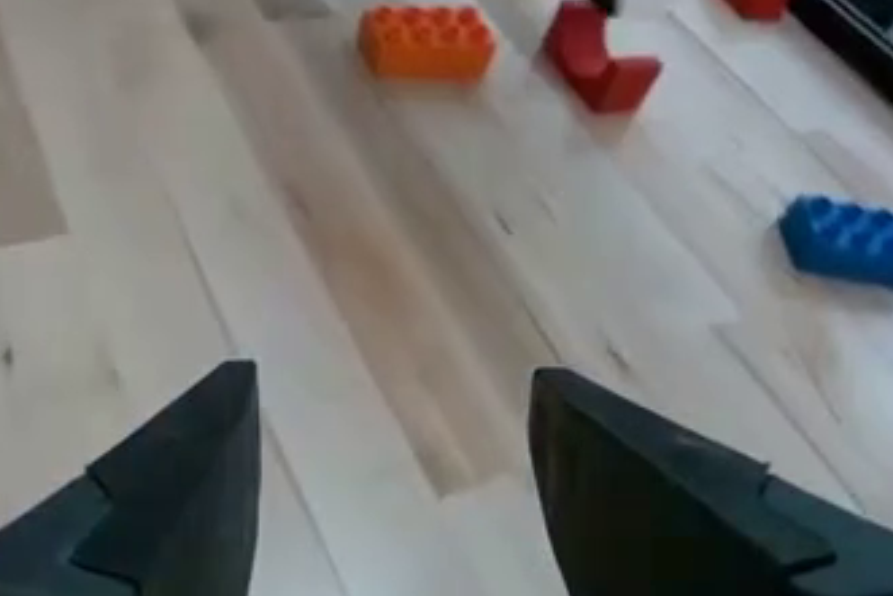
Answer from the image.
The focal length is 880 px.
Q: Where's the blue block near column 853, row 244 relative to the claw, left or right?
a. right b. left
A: a.
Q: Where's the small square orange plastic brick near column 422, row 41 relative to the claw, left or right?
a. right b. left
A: a.
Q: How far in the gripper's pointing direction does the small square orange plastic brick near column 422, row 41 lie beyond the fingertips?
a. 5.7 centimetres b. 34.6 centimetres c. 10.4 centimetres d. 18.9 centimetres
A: b.
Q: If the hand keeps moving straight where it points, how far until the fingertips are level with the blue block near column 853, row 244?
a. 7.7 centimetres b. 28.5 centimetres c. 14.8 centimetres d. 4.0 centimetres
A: b.
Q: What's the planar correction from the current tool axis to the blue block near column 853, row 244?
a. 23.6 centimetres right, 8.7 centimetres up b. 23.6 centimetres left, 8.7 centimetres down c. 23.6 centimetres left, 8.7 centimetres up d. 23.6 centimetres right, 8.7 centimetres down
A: d.
